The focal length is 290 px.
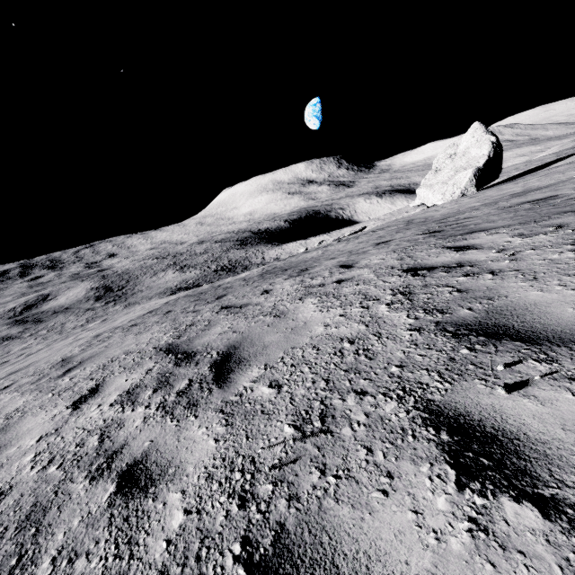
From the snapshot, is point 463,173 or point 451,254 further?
point 463,173

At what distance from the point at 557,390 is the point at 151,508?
2287mm

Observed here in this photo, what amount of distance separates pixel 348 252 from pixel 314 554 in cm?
1030

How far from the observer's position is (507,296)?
8.79 feet

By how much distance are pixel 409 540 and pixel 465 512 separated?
250 mm

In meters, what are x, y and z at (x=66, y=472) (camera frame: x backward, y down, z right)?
(-2.17, 1.39, -1.67)

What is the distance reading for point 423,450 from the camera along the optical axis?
1.43 m

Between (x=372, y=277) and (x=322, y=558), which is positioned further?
(x=372, y=277)

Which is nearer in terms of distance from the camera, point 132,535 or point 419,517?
point 419,517

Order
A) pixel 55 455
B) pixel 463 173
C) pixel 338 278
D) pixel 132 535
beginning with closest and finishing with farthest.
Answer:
1. pixel 132 535
2. pixel 55 455
3. pixel 338 278
4. pixel 463 173

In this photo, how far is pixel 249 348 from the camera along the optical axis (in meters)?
3.43

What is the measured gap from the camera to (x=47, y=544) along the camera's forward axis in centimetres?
157

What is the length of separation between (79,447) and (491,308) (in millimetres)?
3783

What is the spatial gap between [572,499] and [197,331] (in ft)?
15.8

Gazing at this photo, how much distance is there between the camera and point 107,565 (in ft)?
4.39

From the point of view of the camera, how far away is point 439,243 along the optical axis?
5.41 metres

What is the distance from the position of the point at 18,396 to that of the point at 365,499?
597 cm

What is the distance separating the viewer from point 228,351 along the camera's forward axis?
139 inches

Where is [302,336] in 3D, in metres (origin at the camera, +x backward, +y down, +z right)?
(-3.28, 0.56, 0.17)

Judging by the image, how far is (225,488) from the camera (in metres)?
1.55

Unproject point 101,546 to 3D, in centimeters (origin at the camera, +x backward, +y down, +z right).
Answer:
(-145, 130, -94)

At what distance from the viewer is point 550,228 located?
4016mm

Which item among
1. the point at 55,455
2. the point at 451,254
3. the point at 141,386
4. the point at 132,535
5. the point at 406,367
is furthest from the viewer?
the point at 451,254
